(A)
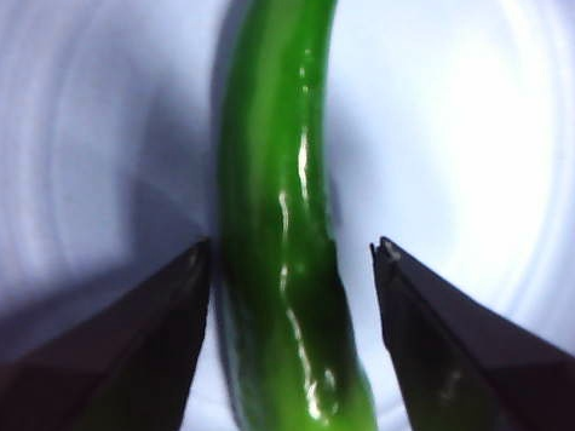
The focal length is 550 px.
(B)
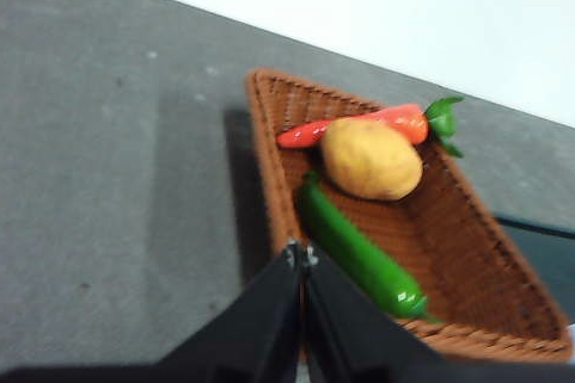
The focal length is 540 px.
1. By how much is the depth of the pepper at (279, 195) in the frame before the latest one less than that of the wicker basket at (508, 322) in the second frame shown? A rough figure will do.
0.25 m
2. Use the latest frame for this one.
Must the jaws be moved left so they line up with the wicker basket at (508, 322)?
no
